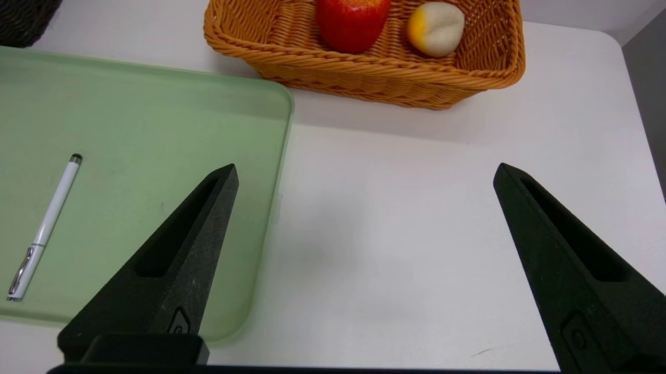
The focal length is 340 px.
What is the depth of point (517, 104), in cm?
39.7
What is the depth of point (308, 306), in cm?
29.5
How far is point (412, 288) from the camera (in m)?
0.306
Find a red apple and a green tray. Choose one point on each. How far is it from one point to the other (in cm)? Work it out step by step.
Red apple: at (350, 18), depth ≈ 33.8 cm
Green tray: at (160, 123), depth ≈ 35.8 cm
Offset across the image ≈ 22.6 cm
Depth offset = 35.8 - 33.8 = 2.0 cm
Distance = √(offset across the image² + depth offset²) = √(22.6² + 2.0²) = 22.7 cm
